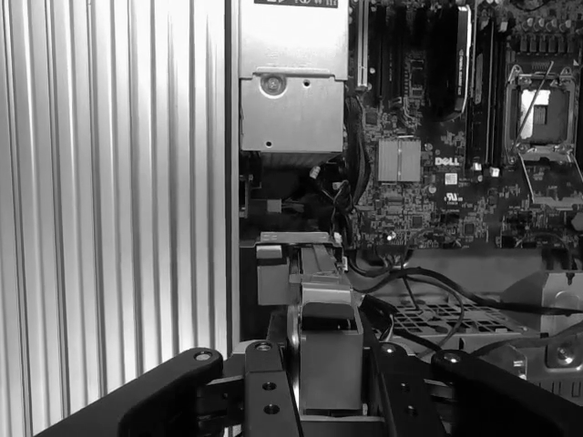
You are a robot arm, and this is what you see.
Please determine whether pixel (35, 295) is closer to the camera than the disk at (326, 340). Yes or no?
no
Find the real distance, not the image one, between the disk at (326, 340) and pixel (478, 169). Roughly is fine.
Estimated: 315 millimetres.
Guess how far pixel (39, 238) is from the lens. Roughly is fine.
Estimated at 380 millimetres.
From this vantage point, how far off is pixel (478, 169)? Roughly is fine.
Its depth is about 364 millimetres.
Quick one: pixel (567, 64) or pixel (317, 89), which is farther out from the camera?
Pixel (567, 64).
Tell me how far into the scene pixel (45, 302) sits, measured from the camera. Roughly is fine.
Close to 386 millimetres.
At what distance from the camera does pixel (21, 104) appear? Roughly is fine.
Maybe 367 millimetres.
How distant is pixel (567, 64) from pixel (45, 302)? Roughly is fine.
Around 614 millimetres.
